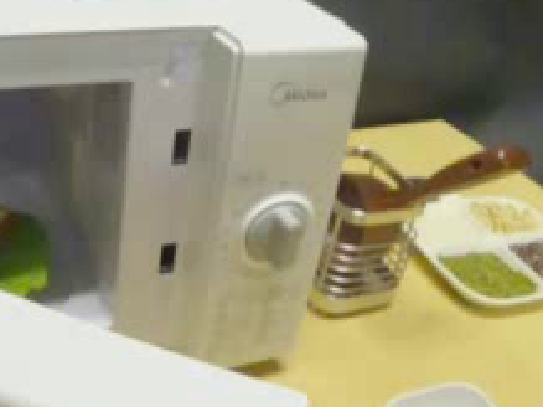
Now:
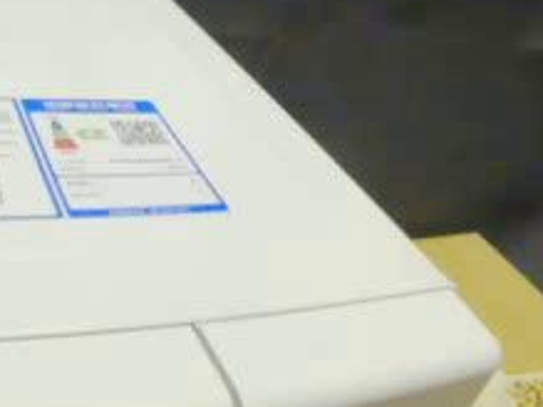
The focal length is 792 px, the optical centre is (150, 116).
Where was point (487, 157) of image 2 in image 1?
[441, 60]
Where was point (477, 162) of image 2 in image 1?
[433, 64]
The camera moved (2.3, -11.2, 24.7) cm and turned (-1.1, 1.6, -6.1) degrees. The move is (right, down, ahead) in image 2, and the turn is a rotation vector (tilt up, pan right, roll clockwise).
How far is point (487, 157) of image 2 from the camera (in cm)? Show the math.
In image 1: (441, 60)
Lens distortion: too large to triangulate
Depth by eye ≈ 72.7 cm
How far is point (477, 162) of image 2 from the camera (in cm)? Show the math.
In image 1: (433, 64)
Lens distortion: too large to triangulate
Depth by eye ≈ 72.6 cm
